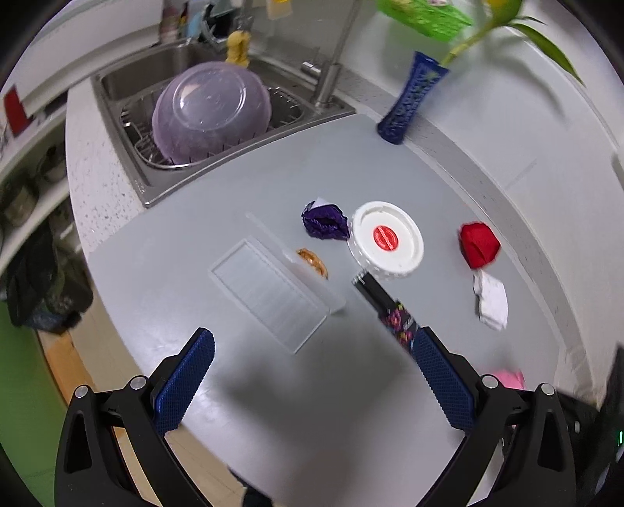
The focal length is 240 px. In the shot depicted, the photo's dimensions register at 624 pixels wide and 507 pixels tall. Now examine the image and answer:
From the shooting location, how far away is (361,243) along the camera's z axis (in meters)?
0.244

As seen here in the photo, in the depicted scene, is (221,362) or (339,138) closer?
(221,362)

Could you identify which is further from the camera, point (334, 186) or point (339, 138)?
point (339, 138)

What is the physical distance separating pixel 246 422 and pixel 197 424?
4.4 cm

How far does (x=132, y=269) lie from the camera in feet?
0.607

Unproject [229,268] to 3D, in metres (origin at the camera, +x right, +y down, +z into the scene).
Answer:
(-0.079, 0.004, 0.213)

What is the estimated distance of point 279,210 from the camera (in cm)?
25.4

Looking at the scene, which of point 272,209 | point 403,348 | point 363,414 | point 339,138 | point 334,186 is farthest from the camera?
point 339,138

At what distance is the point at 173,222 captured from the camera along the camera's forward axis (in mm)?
216

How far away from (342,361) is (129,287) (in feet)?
0.703

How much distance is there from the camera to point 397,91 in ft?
1.164

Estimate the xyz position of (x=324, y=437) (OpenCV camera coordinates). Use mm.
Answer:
(9, 153, 172)

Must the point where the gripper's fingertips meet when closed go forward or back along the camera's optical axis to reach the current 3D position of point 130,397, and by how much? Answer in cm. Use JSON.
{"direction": "back", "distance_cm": 7.9}

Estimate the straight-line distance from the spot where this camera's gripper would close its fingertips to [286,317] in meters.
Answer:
0.083

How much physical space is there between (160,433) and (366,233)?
25.1cm

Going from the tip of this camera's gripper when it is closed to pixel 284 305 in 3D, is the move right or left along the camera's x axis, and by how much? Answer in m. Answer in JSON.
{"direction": "left", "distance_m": 0.027}

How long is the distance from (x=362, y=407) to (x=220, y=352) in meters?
0.137

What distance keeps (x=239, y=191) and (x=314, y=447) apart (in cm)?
27.1

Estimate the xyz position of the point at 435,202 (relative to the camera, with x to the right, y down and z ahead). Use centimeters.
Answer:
(19.0, -9.8, 33.6)

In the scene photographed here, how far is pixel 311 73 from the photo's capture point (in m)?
0.329

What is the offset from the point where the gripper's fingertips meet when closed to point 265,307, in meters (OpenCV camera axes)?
(-0.043, 0.004, 0.078)

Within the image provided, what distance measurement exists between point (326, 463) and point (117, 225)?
32.0 cm

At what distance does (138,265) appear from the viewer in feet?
0.617

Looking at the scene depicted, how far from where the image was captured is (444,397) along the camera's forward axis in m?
0.071

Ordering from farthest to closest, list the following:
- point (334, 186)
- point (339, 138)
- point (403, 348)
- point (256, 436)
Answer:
1. point (339, 138)
2. point (334, 186)
3. point (403, 348)
4. point (256, 436)

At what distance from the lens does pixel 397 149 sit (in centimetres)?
36.9

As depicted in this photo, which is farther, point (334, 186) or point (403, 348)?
point (334, 186)
